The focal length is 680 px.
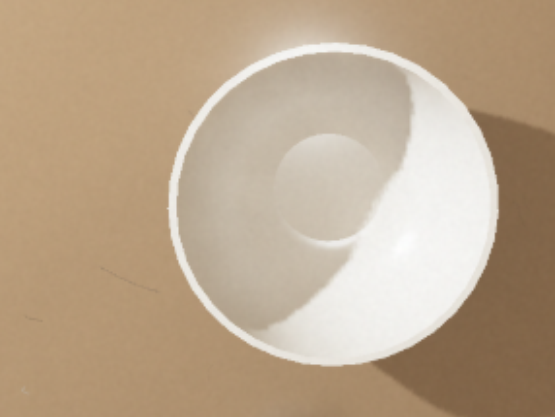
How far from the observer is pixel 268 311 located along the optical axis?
289 millimetres

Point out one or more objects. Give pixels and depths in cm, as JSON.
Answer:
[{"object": "bowl", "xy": [332, 204], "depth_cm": 30.2}]

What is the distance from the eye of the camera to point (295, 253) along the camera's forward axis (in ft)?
1.006

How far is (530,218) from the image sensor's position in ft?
0.999

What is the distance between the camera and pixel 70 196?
31.0cm

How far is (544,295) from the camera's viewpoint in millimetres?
312

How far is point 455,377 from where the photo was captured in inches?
12.69
